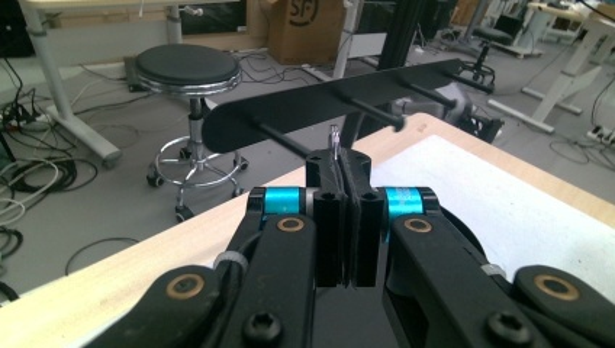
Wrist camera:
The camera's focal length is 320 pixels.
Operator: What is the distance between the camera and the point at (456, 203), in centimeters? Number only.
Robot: 42.2
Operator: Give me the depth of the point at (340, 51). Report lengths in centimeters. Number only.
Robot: 208.5
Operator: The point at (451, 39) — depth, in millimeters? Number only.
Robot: 3703
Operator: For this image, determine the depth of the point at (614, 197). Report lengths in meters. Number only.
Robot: 1.731
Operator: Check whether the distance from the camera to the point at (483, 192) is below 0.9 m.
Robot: Yep.
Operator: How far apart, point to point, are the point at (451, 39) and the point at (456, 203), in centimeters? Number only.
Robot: 396.1
